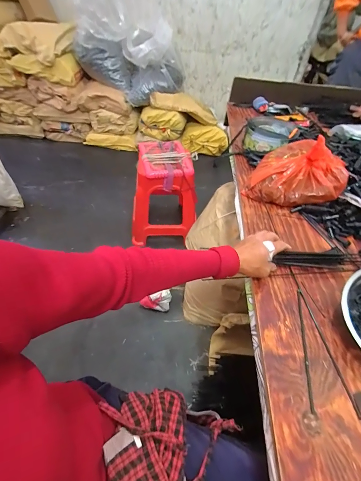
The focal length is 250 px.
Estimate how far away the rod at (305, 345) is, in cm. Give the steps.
Opposite edges: (297, 289), (313, 415)
True span ~ 22.7 cm
Apparent span = sqrt((313 - 297)**2 + (415 - 289)**2) = 127 px
Distance = focal length * true span / apparent span = 250 * 22.7 / 127 = 44.7 cm
